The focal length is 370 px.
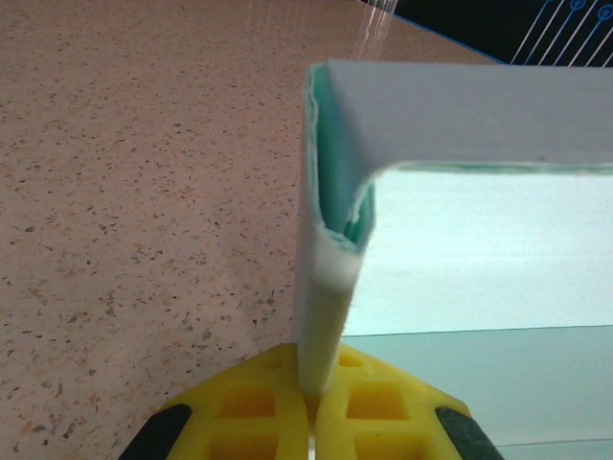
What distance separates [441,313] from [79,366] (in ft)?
0.40

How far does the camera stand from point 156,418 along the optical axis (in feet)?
0.20

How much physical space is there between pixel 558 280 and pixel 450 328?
39 millimetres

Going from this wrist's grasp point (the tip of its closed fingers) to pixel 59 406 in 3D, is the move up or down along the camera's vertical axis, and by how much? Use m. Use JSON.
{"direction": "down", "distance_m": 0.019}

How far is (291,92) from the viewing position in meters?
0.31

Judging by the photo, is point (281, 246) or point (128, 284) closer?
point (128, 284)

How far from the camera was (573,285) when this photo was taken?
0.397ft

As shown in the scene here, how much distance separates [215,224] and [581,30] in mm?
590

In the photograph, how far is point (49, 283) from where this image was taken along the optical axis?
140 mm

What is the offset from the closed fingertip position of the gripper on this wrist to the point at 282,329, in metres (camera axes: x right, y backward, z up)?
(-0.011, -0.053, -0.005)

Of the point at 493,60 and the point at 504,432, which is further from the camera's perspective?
the point at 493,60

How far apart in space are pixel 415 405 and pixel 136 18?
42.0cm

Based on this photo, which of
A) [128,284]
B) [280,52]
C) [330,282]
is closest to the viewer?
[330,282]

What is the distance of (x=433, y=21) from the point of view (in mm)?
631

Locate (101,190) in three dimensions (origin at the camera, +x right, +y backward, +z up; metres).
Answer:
(-0.100, -0.181, 0.019)

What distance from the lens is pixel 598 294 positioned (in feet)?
0.42

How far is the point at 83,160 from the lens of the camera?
19.3cm

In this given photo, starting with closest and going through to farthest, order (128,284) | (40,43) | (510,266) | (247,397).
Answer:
(247,397), (510,266), (128,284), (40,43)

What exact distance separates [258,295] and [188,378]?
43 mm

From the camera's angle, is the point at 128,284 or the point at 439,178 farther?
the point at 128,284

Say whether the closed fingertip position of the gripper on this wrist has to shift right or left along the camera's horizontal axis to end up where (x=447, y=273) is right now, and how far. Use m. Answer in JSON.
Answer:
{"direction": "right", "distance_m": 0.041}

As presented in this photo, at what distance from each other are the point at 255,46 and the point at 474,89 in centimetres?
35.5

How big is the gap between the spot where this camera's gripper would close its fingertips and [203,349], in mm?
57

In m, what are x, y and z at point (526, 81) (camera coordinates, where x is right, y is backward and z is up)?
(0.040, -0.067, 0.027)

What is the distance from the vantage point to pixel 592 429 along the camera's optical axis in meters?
0.13

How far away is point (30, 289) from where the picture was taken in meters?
0.14

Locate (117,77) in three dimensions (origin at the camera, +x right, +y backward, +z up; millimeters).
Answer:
(-136, -266, 110)
